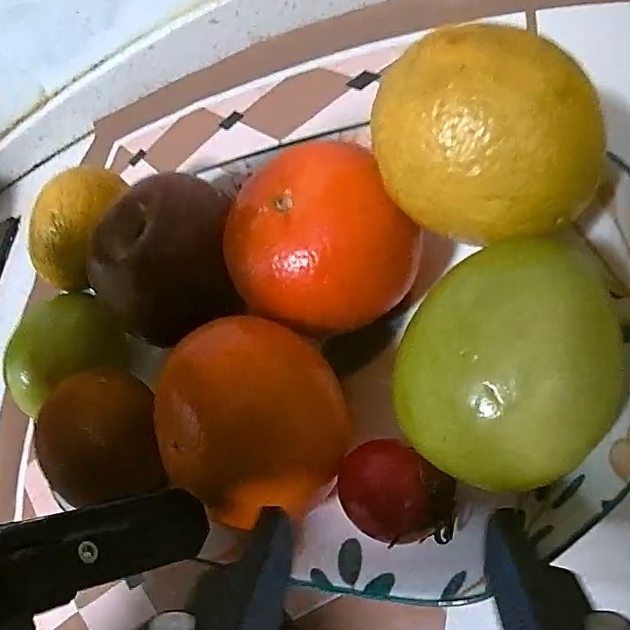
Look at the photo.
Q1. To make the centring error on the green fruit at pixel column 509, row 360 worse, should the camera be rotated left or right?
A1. Left

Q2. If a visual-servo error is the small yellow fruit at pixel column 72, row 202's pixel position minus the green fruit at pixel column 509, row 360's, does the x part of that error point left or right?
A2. Left

